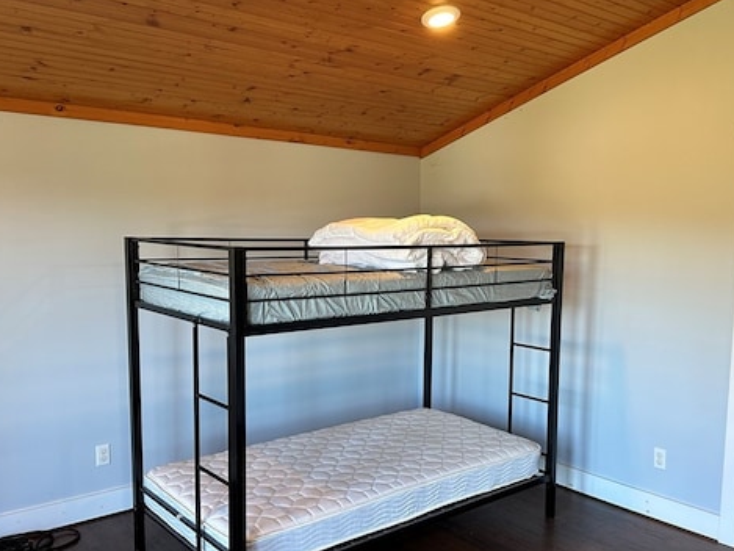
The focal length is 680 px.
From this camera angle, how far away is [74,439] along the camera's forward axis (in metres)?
3.48

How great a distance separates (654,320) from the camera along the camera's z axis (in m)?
3.54

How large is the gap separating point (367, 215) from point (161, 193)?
55.9 inches

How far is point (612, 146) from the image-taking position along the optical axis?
145 inches

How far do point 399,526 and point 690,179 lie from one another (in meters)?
2.21

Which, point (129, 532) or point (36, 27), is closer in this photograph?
point (36, 27)

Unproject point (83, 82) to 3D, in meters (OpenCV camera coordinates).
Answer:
(-1.27, -0.87, 3.19)

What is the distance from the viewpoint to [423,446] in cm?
337

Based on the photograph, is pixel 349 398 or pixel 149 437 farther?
pixel 349 398

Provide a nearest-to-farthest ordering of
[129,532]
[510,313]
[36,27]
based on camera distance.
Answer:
[36,27] → [129,532] → [510,313]

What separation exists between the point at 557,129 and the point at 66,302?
2821 mm

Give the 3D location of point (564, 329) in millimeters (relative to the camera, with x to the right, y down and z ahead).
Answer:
(1189, 325, 4011)

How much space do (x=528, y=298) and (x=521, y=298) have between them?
6cm

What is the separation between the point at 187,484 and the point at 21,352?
1115 millimetres

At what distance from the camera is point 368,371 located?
14.9 ft

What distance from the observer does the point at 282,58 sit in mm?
3289

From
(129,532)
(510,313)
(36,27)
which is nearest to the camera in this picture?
(36,27)

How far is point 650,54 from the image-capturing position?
3.50 metres

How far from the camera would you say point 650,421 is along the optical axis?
358cm

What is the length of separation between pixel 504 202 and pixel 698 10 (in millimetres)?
1494

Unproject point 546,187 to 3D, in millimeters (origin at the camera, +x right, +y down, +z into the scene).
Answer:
(1077, -526, 4031)

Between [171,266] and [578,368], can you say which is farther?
[578,368]

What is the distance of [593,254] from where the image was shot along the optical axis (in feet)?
12.5
